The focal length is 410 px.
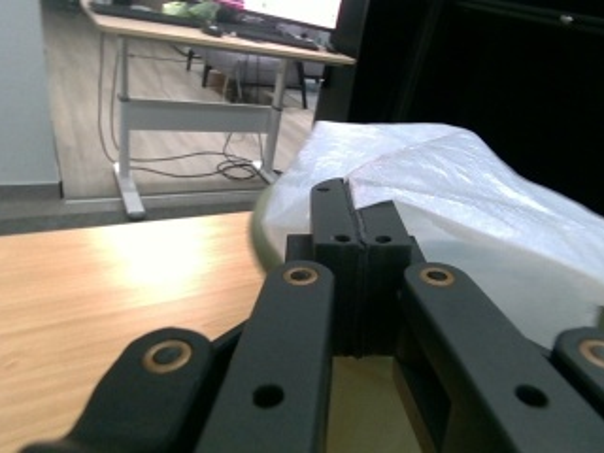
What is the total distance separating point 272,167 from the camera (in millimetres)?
2463

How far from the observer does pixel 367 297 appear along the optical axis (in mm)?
87

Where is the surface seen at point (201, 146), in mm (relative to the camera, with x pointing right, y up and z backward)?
(-614, 491, -2523)

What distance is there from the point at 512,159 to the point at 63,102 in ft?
8.796

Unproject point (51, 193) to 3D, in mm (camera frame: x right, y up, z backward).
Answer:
(-1014, 134, -1693)

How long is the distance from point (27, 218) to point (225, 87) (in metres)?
2.205

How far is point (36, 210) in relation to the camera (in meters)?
1.602

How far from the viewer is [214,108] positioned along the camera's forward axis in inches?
76.80

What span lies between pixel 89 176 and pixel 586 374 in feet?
7.025

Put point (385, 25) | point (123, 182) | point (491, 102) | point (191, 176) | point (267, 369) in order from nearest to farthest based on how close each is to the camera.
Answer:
1. point (267, 369)
2. point (491, 102)
3. point (385, 25)
4. point (123, 182)
5. point (191, 176)

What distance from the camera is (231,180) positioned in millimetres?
2187

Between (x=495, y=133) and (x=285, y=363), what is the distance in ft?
4.965

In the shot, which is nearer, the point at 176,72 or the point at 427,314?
the point at 427,314

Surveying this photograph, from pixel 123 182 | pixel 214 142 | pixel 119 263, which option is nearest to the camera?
pixel 119 263

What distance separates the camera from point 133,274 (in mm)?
459

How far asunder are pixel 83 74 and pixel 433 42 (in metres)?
2.956

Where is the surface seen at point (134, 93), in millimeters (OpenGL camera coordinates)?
(-1244, 995, -3091)

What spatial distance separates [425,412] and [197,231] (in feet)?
1.707

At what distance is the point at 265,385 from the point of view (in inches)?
2.03

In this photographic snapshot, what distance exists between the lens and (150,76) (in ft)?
11.952

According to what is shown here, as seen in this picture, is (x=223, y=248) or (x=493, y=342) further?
(x=223, y=248)

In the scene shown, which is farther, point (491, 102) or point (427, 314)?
point (491, 102)

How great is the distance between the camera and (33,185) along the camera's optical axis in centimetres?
165.2
